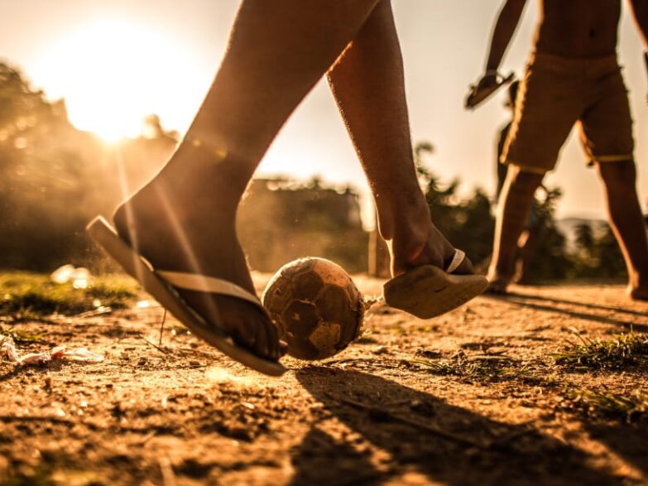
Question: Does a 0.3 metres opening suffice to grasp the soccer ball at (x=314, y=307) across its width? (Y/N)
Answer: Y

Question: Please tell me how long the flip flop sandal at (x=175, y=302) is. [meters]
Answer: roughly 0.249 metres

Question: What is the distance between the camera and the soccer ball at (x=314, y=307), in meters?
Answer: roughly 0.866 metres

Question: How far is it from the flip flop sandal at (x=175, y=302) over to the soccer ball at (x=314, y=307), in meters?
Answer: roughly 0.267 metres

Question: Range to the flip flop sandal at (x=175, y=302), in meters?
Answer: roughly 0.630 metres

